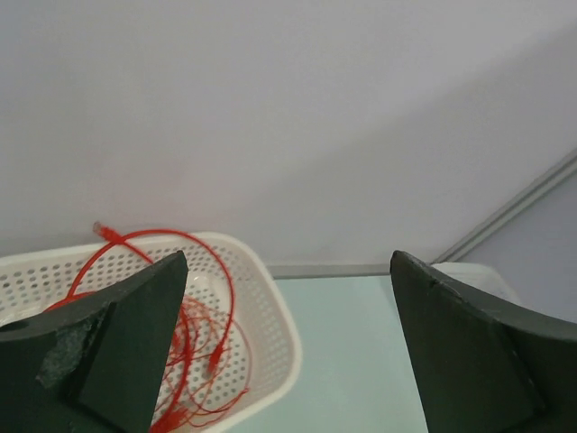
<question>Approach-axis distance from fingertips to the basket at 34,279, please. Reply in plain English.</question>
<answer>Ignoring sideways offset, the basket at 34,279 is ahead of the fingertips along the gripper's axis by 113 mm.</answer>
<question>sideways offset the basket at 34,279 vs gripper
Reply in plain English.</question>
<answer>The left-right offset of the basket at 34,279 with respect to the end effector is 280 mm left.</answer>
